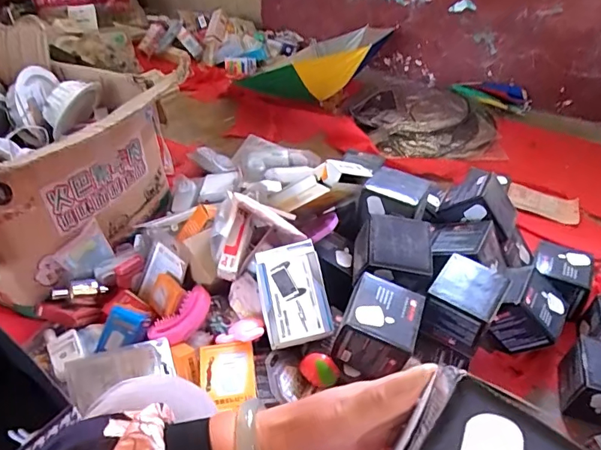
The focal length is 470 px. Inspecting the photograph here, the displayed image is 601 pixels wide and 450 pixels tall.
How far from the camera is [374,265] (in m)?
0.835

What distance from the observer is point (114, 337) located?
0.890 meters

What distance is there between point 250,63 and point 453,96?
0.817m

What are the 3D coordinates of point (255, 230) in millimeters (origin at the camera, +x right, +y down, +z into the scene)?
(-92, 11, 974)

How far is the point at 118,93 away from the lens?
3.878 ft

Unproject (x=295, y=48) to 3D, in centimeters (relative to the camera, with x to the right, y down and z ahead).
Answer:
(-2.0, -73.7, 197.5)

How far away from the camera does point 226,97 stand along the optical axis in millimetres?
1713

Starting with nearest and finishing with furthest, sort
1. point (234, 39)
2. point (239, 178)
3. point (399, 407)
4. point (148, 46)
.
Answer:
point (399, 407)
point (239, 178)
point (234, 39)
point (148, 46)

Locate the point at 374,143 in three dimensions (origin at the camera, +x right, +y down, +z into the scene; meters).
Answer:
(0.231, -0.254, 1.482)

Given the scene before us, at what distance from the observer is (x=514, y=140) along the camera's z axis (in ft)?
5.138

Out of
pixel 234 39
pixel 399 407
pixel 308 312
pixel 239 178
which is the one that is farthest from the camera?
pixel 234 39

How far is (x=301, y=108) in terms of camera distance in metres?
1.686

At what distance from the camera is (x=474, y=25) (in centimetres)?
164.3

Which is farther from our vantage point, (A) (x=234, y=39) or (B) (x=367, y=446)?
(A) (x=234, y=39)

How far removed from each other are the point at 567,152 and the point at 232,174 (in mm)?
1081

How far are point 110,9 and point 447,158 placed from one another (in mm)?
1951

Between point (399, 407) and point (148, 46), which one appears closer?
point (399, 407)

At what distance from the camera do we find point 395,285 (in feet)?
2.639

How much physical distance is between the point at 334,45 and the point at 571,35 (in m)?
0.787

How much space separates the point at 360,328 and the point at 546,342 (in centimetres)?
42.0

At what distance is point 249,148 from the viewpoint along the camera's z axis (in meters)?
1.191

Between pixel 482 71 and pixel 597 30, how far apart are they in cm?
36.0

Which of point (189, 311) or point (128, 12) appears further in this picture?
point (128, 12)
